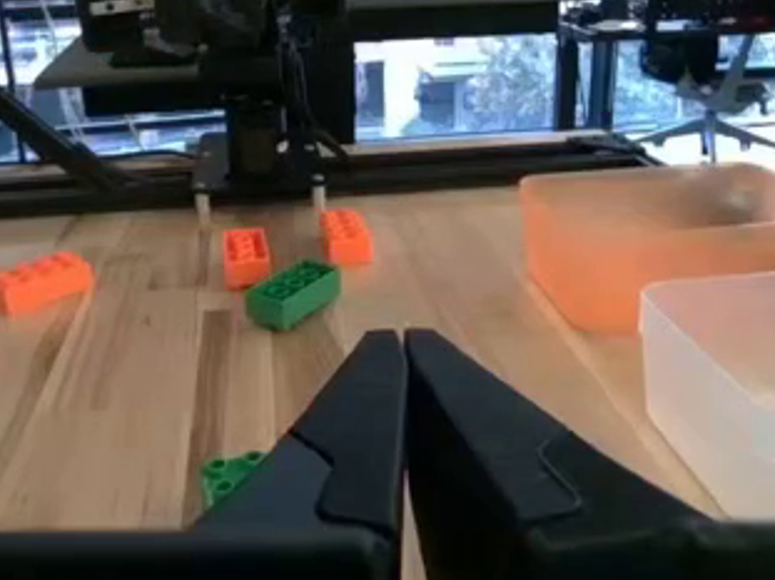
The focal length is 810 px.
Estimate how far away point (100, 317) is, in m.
0.540
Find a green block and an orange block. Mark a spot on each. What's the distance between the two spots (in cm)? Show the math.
Green block: at (300, 292), depth ≈ 52.1 cm
Orange block: at (33, 285), depth ≈ 55.8 cm
Gap in the image plane ≈ 18.6 cm
Depth gap = 55.8 - 52.1 = 3.7 cm
Straight-line distance = √(gap in the image plane² + depth gap²) = √(18.6² + 3.7²) = 19.0 cm
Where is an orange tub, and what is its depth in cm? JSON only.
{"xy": [708, 207], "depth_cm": 60.6}
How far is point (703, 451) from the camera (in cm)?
36.1
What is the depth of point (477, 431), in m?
0.074
